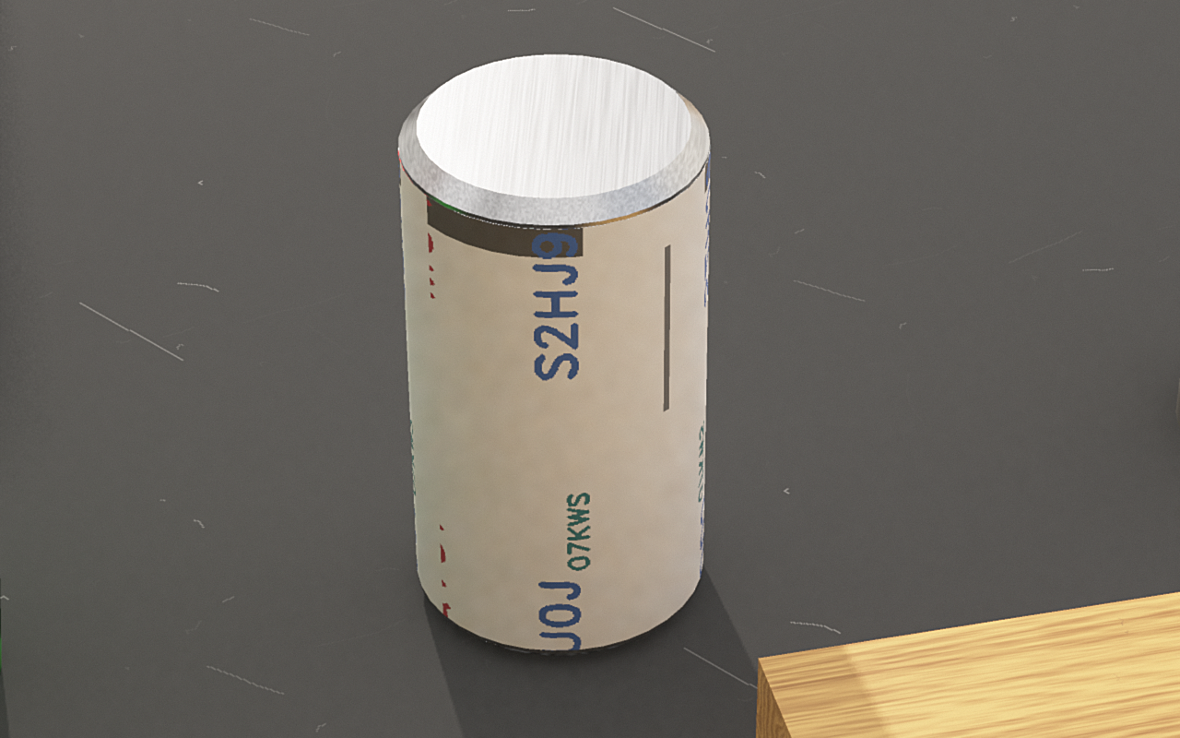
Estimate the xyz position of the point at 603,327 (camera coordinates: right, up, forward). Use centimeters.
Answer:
(0.3, 0.9, 70.6)

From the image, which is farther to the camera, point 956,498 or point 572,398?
point 956,498

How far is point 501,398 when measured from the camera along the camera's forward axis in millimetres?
718

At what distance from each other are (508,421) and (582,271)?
4.2cm

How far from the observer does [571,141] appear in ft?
2.33

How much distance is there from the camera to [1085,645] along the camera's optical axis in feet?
2.25

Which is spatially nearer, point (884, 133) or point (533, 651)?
point (533, 651)

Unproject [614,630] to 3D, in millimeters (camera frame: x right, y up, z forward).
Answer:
(5, -58, 755)

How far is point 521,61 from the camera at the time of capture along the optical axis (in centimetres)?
73.6

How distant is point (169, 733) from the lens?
74.1 centimetres

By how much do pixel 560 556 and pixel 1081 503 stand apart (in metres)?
0.14

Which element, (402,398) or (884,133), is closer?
(402,398)

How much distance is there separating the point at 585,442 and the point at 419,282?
49 millimetres

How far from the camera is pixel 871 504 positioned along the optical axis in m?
0.81

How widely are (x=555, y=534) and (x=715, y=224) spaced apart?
190mm

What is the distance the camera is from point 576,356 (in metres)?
0.71

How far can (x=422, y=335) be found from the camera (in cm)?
72.6
